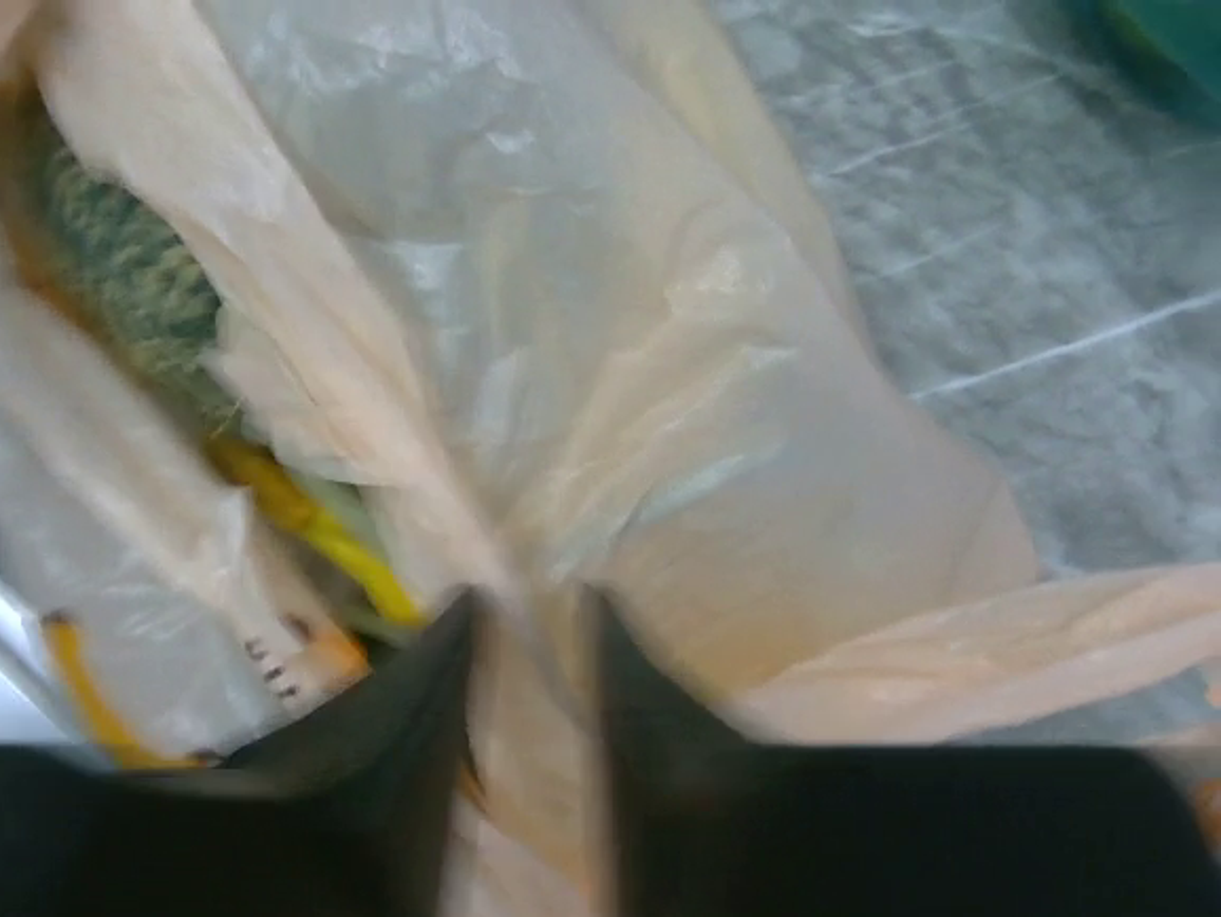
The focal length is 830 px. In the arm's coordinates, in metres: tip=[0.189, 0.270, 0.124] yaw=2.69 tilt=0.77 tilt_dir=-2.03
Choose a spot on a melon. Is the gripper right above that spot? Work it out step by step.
Melon: pixel (113, 263)
Where the gripper would land: (543, 547)
Gap right in the picture ≈ -0.083 m
Gap up in the picture ≈ 0.064 m
Picture right, in the arm's axes = (cos(yaw), sin(yaw)) = (cos(2.69), sin(2.69)) = (-0.900, 0.436)
Picture up, in the arm's axes = (-sin(yaw), cos(yaw)) = (-0.436, -0.900)
Move = gap right × picture right + gap up × picture up = -0.083 × (-0.900, 0.436) + 0.064 × (-0.436, -0.900) = (0.047, -0.094) m
Target = tip + move = (0.189, 0.270) + (0.047, -0.094) = (0.236, 0.176) m
Distance to move = √(0.047² + (-0.094)²) = 0.105 m
Lined up (within 0.02 m)? 0.105 ≥ 0.02, so no
